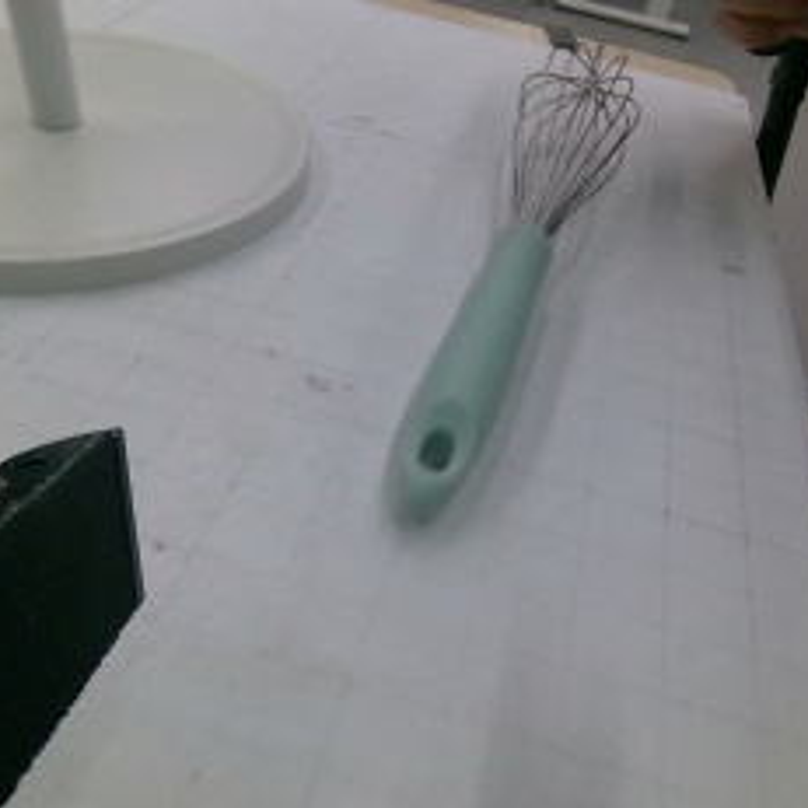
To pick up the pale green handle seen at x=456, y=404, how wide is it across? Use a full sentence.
The width of the pale green handle seen at x=456, y=404 is 2.5 cm.
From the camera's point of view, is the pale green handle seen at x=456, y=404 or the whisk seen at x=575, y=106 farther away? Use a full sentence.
Measured from the camera, the farther of the whisk seen at x=575, y=106 and the pale green handle seen at x=456, y=404 is the whisk.
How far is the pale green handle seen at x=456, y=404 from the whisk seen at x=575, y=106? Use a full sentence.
The Euclidean distance from the pale green handle seen at x=456, y=404 to the whisk seen at x=575, y=106 measures 31.0 cm.
